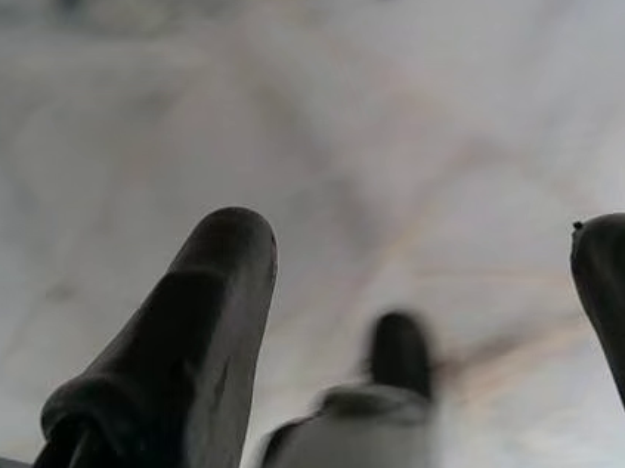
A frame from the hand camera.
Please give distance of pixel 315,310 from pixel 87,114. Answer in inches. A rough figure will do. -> About 16 inches
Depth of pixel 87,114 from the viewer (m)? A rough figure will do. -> About 0.79 meters
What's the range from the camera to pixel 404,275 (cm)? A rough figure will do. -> About 64 centimeters
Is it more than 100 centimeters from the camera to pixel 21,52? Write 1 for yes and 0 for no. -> 0
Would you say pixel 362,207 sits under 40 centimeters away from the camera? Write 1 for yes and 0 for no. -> 0
